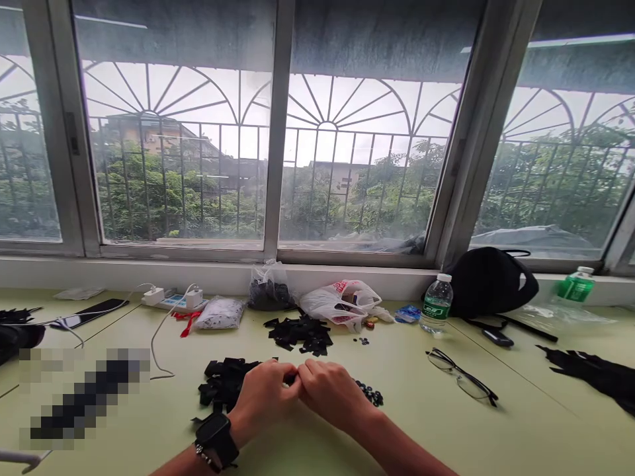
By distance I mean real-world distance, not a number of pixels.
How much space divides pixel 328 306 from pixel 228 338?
0.961ft

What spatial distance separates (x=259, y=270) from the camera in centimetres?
64.4

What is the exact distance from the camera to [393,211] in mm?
2189

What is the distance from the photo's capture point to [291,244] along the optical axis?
1.139m

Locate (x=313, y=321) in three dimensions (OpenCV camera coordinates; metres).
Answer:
(-0.017, 0.332, 0.633)

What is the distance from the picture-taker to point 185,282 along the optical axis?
104.3 cm

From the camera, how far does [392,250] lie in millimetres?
969

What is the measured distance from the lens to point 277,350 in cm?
50.3

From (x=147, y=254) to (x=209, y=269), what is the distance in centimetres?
35.5

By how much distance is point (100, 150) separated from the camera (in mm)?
5758

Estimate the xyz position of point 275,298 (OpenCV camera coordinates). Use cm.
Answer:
(-13.2, 24.7, 63.8)

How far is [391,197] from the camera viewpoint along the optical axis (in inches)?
98.55

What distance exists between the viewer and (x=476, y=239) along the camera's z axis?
1.148m

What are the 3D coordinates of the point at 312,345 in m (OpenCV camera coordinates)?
(-0.017, 0.357, 0.532)

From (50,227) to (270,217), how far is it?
0.854 m

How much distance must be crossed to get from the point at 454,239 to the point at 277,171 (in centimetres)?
75.8

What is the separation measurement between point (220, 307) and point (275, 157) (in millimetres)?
668

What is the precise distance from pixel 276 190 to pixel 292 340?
614 mm
